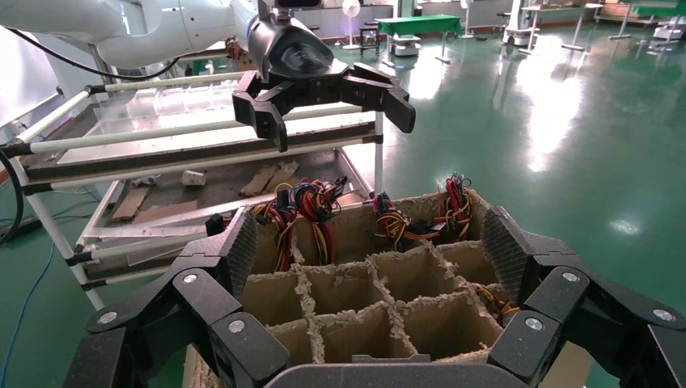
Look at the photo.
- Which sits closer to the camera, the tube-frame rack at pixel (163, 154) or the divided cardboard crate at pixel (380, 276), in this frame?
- the divided cardboard crate
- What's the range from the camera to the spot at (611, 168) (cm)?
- Looks like 239.3cm.
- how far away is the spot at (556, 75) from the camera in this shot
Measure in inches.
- The depth is 165.7in.
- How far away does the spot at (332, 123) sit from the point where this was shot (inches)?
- About 46.2in.
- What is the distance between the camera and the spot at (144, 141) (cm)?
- It's about 109.1cm away.
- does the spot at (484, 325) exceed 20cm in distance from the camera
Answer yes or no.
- Yes.
